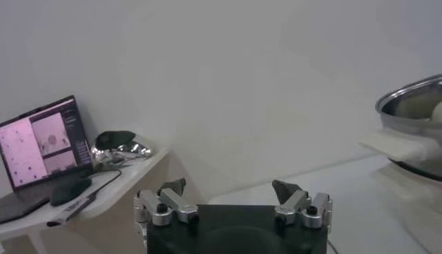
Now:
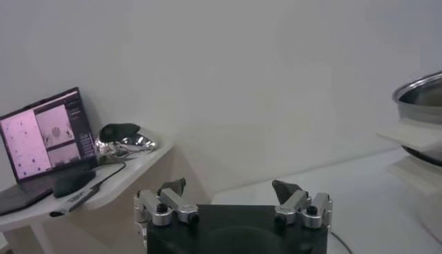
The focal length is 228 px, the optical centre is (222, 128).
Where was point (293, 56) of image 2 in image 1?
[284, 63]
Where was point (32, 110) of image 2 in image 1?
[27, 119]
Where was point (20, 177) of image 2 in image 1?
[16, 184]
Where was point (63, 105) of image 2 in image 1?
[59, 113]
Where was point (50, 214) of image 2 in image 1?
[47, 223]
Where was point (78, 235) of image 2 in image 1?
[75, 241]
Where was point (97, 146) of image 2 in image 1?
[93, 153]
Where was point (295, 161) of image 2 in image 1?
[288, 166]
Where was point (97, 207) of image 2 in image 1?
[94, 215]
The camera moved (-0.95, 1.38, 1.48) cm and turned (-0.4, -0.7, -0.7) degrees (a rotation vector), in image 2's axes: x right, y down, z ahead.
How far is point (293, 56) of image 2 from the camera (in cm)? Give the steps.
Match in image 1: (284, 63)
Lens distortion: small
Without the rotation = (284, 63) rotated by (0.4, 0.7, 0.7) degrees = (288, 62)
Disparity in y = 62 − 56 = 6 px, too small to triangulate
Estimated depth ≈ 61.5 cm
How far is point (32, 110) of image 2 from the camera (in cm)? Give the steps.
Match in image 1: (27, 119)
Lens distortion: small
Without the rotation = (27, 119) rotated by (0.4, 0.7, 0.7) degrees = (32, 115)
Disparity in y = 115 − 110 = 5 px, too small to triangulate
Estimated depth ≈ 77.6 cm
